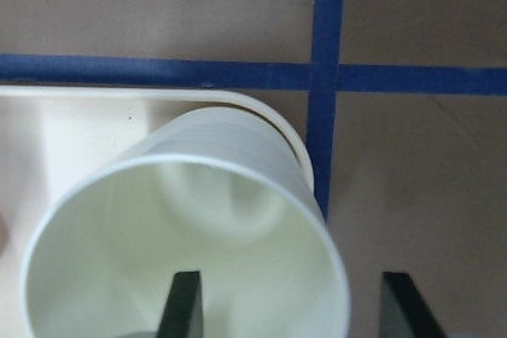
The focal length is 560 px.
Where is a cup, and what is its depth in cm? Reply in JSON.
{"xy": [210, 196], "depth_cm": 21.1}
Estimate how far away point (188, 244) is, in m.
0.22
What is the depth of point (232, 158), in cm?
12.4
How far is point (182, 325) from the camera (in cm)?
12.6
